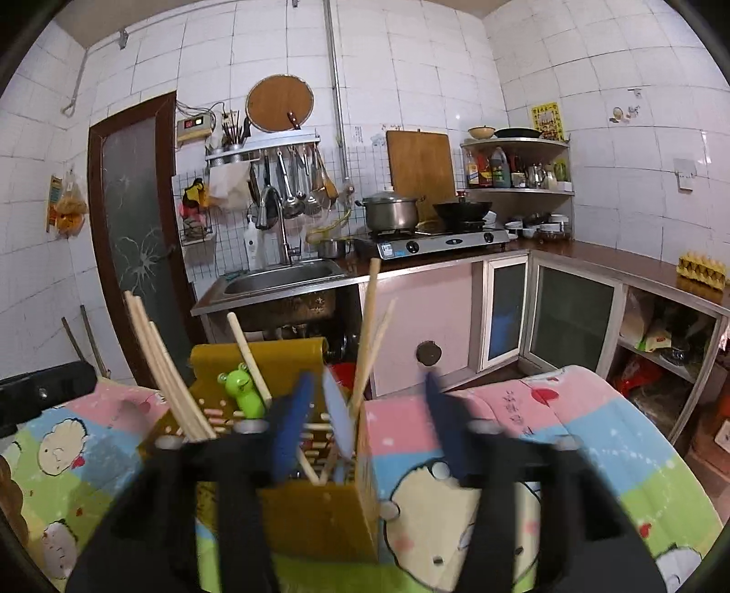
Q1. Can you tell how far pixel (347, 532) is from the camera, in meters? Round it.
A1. approx. 0.13m

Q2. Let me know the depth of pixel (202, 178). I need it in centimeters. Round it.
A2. approx. 113cm

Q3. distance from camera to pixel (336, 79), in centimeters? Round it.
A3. approx. 122cm

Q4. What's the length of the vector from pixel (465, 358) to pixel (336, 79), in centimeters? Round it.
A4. approx. 170cm

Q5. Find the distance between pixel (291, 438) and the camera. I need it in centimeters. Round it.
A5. approx. 8cm

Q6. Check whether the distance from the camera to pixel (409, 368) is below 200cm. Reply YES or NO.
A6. YES

